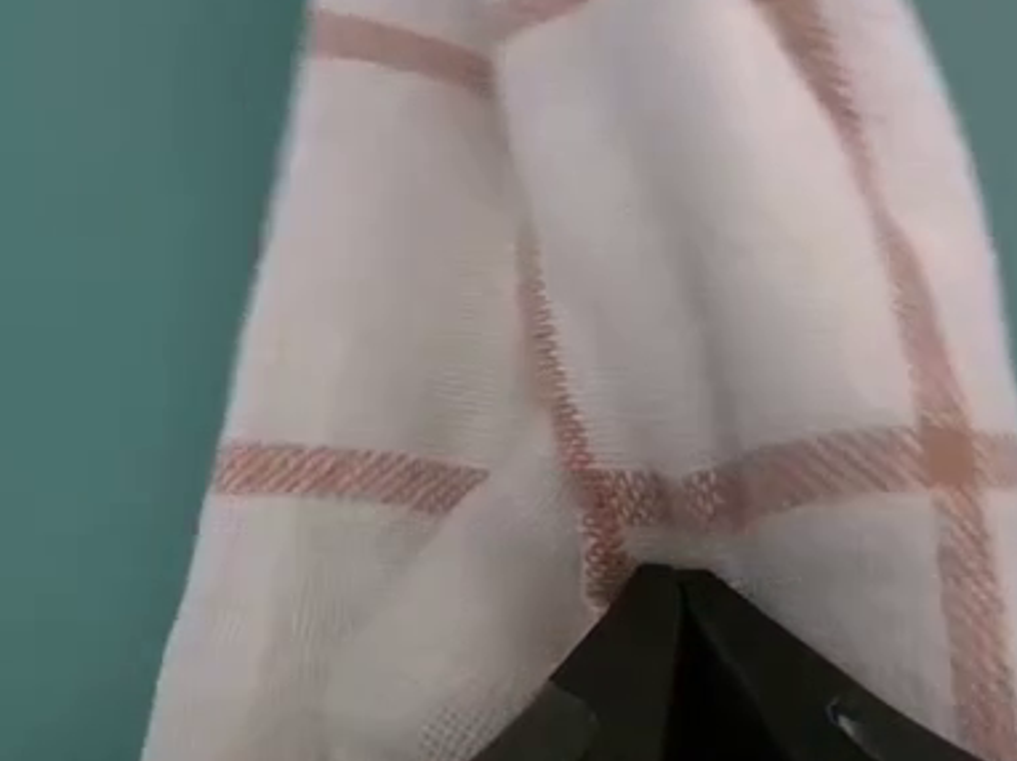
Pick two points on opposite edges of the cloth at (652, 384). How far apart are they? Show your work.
Real span ≈ 9.2 cm
Opposite edges: (236, 386), (1016, 383)
Span in the image = √((1016 - 236)² + (386 - 383)²) = 780 px
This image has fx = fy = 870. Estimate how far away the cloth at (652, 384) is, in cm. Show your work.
Depth = focal length · real span / span in the image = 870 · 9.2 / 780 = 10.3 cm
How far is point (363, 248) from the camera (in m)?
0.109
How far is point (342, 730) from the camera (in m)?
0.102
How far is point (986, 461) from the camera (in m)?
0.094
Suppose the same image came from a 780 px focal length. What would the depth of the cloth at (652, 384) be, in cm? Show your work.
Depth = focal length · real span / span in the image = 780 · 9.2 / 780 = 9.2 cm
